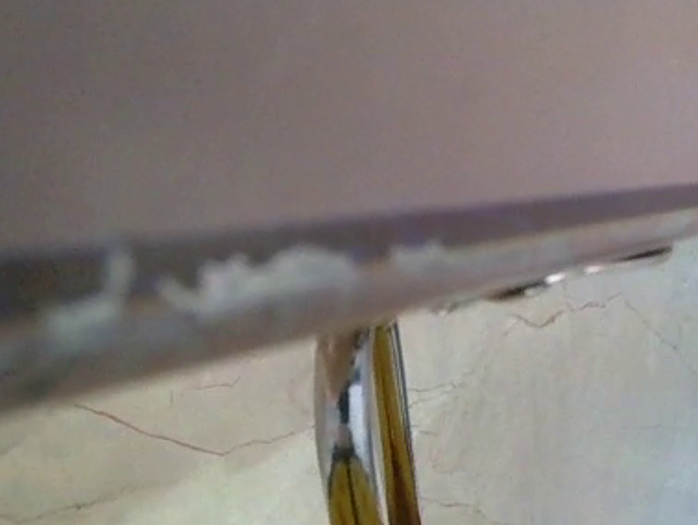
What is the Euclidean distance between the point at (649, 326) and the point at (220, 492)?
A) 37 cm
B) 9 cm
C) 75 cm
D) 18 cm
D
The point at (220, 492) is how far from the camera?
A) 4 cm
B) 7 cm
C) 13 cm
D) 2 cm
C
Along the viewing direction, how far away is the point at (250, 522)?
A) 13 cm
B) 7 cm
A
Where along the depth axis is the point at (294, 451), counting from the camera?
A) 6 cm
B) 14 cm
B
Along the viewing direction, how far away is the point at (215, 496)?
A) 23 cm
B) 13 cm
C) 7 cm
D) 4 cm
B
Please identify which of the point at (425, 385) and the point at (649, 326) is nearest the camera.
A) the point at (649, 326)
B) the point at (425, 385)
B
